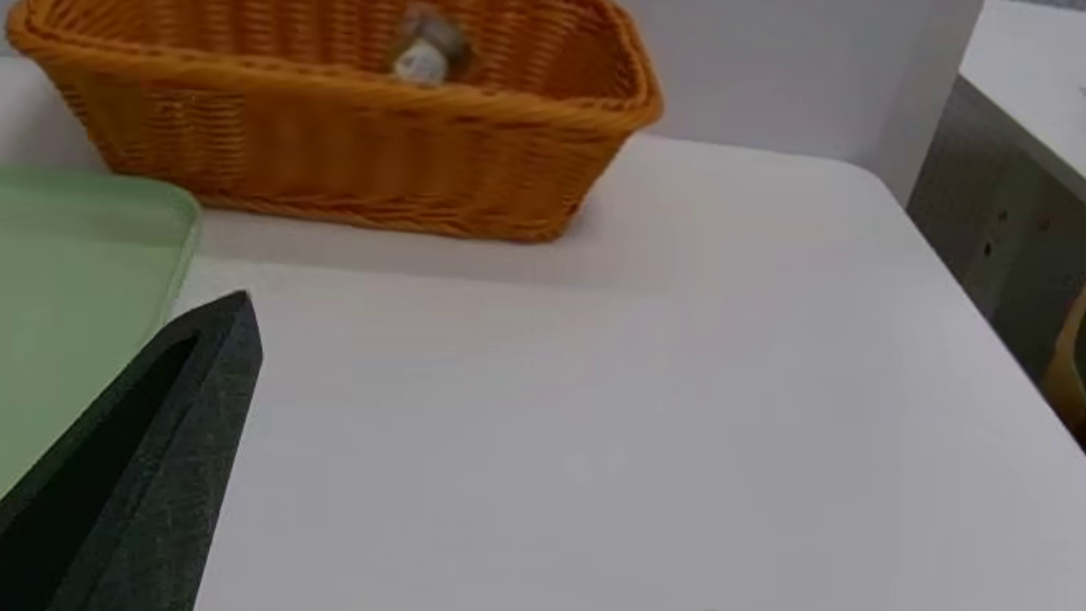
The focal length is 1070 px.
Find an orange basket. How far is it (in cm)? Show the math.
Location: (345, 139)
Endpoints: (9, 39), (631, 132)
Span in pixels = √((631 - 9)² + (132 - 39)²) = 629 px
True span ≈ 26.1 cm
Depth = focal length × true span / span in pixels = 1070 × 26.1 / 629 = 44.4 cm
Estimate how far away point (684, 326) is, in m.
0.498
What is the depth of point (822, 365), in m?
0.491
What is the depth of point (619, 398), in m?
0.443
